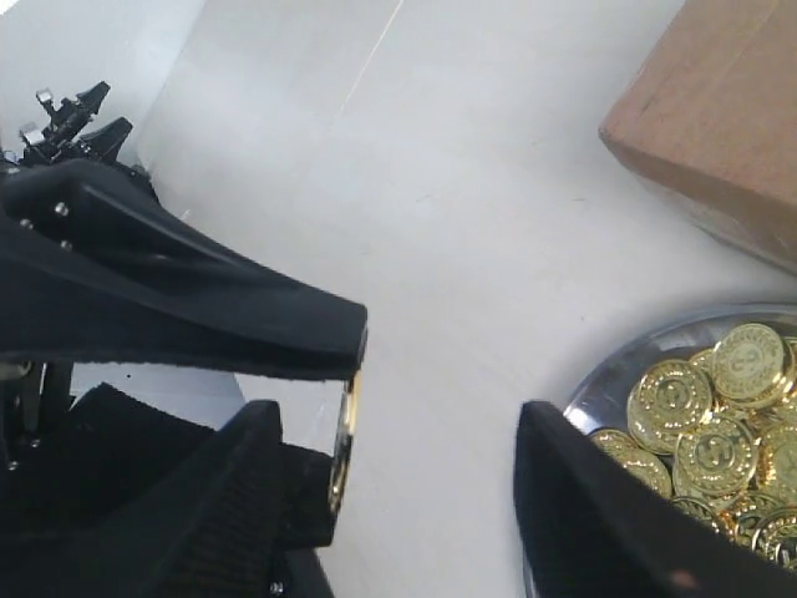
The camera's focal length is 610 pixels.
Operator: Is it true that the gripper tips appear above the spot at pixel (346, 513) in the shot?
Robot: yes
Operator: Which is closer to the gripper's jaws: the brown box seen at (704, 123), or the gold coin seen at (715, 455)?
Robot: brown box
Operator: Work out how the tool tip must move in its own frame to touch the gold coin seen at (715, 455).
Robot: 13.6 cm right; 9.0 cm down; 11.5 cm forward
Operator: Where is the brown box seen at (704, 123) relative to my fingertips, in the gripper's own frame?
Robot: 11.0 cm right; 4.6 cm up; 11.9 cm forward
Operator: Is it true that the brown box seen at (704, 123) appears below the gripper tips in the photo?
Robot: no
